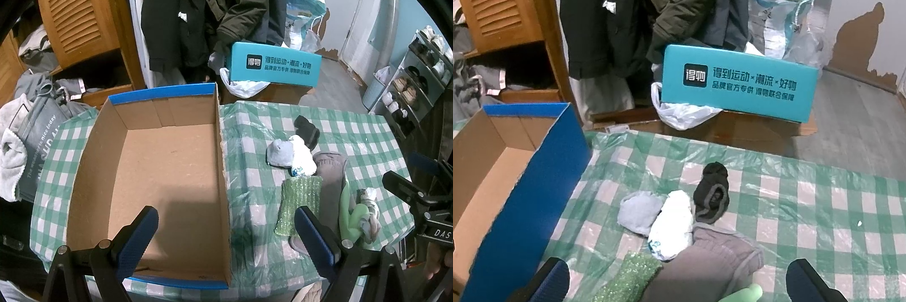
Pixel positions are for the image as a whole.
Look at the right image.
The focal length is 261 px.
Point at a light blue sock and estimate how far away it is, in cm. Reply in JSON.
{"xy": [640, 213], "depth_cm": 30.4}
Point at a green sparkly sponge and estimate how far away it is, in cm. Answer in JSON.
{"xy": [621, 295], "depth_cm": 23.9}
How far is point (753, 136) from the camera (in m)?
0.631
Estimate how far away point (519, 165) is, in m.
0.419
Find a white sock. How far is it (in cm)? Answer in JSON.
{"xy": [672, 224], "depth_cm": 30.6}
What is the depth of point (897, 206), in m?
0.327
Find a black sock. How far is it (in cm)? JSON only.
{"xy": [712, 192], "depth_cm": 32.1}
